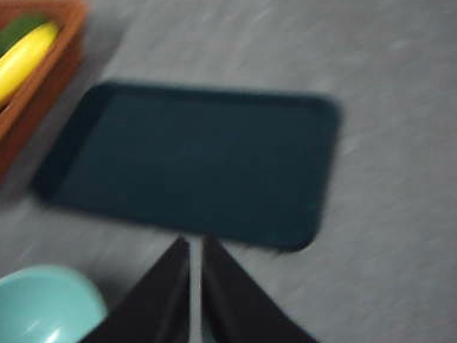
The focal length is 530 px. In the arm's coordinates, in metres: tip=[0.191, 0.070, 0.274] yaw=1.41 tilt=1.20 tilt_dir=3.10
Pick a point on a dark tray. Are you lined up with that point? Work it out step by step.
Dark tray: at (195, 156)
Where the gripper would land, going straight down: below the image
Gap right in the image ≈ -0.065 m
Gap up in the image ≈ 0.262 m
Image right, in the arm's axes = (cos(yaw), sin(yaw)) = (cos(1.41), sin(1.41)) = (0.160, 0.987)
Image up, in the arm's axes = (-sin(yaw), cos(yaw)) = (-0.987, 0.160)
Move = gap right · image right + gap up · image up = -0.065 · (0.160, 0.987) + 0.262 · (-0.987, 0.160) = (-0.269, -0.022) m
Goal = tip + move = (0.191, 0.070) + (-0.269, -0.022) = (-0.078, 0.048) m
Distance to move = √((-0.269)² + (-0.022)²) = 0.270 m
Lined up (within 0.02 m)? 0.270 ≥ 0.02, so no
